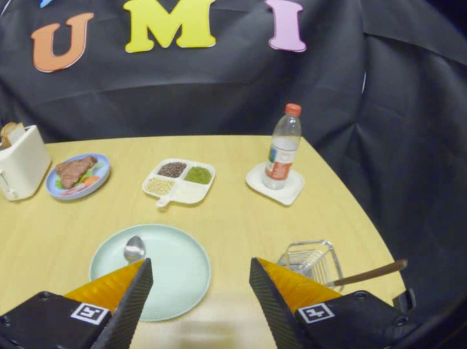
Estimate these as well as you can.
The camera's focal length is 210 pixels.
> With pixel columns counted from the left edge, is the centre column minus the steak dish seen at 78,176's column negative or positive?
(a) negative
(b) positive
b
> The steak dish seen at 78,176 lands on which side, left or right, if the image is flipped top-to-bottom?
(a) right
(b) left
b
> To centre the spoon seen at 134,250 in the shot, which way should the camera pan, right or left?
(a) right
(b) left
b
